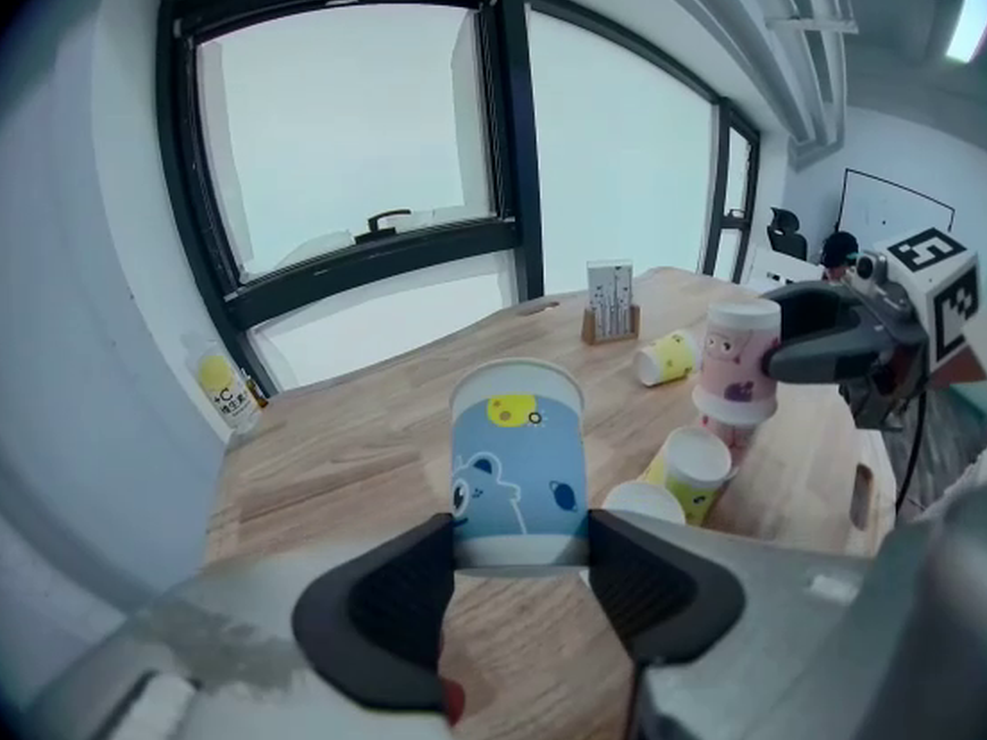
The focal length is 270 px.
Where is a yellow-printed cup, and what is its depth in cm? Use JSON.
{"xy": [700, 472], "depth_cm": 16.6}
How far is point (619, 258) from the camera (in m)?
1.182
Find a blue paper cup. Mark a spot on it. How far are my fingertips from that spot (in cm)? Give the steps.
Where the fingertips would meet: pixel (532, 500), depth ≈ 11.0 cm
Blue paper cup: pixel (521, 449), depth ≈ 9.5 cm
Ahead = object depth − fingertip depth = 9.5 − 11.0 = -1.5 cm
Right of the fingertips ≈ -0.5 cm
Down from the fingertips ≈ -2.7 cm
Total distance = √(ahead² + right² + down²) = √((-1.5)² + (-0.5)² + (-2.7)²) = 3.1 cm
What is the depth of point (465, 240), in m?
0.759
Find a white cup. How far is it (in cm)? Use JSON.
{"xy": [646, 503], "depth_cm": 15.6}
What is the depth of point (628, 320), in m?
0.476
